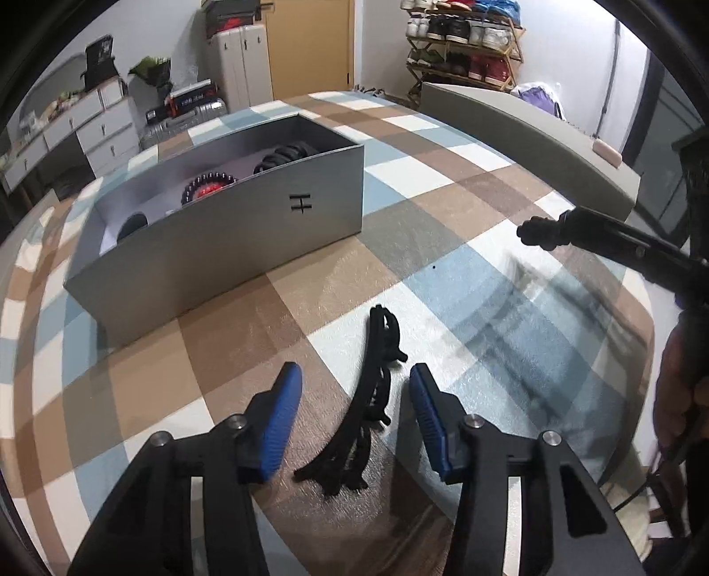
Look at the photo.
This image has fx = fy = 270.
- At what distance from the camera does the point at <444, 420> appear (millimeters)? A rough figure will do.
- 78 mm
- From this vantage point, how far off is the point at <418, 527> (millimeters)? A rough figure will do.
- 85 mm
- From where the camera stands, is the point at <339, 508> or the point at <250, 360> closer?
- the point at <339, 508>
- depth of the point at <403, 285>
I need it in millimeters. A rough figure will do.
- 158 mm
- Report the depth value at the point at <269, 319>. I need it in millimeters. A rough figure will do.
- 144 mm
